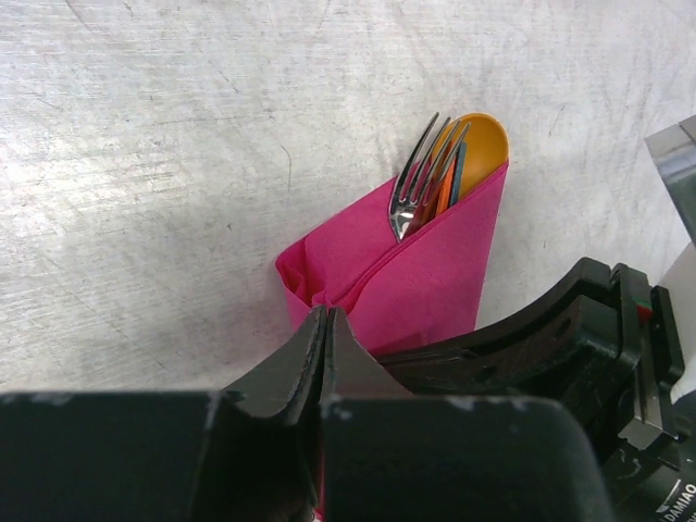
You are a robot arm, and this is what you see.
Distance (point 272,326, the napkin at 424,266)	0.082 m
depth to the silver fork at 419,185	0.220 m
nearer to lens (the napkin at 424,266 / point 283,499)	Point 283,499
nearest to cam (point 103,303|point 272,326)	Point 103,303
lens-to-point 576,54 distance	0.263 m
